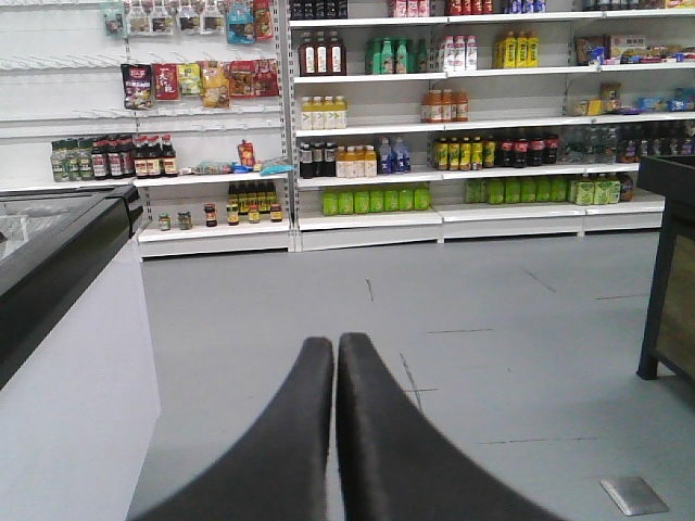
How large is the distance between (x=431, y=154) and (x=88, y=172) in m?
2.104

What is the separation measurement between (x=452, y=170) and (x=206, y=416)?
2.238 meters

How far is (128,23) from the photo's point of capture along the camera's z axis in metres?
3.129

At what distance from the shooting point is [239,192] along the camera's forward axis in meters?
3.384

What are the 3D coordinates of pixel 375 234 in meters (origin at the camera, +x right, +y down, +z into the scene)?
(0.250, -0.015, 3.272)

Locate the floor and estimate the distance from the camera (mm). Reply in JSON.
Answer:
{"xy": [489, 315], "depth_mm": 2328}

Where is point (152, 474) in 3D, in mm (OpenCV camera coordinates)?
(-485, 635, 1448)

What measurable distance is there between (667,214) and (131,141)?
2729mm

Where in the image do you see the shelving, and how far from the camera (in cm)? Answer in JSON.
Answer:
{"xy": [436, 127], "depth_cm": 322.9}

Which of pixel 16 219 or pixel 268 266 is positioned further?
pixel 268 266

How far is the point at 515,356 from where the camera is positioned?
1978 millimetres

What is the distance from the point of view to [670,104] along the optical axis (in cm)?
344.9

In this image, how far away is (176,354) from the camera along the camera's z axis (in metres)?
2.077

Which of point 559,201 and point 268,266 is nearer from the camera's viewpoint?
point 268,266

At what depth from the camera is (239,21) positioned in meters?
3.176

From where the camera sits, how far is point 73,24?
311.6 centimetres

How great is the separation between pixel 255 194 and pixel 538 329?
6.166 ft

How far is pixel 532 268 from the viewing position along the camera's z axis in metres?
2.848

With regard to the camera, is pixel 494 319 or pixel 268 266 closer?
pixel 494 319
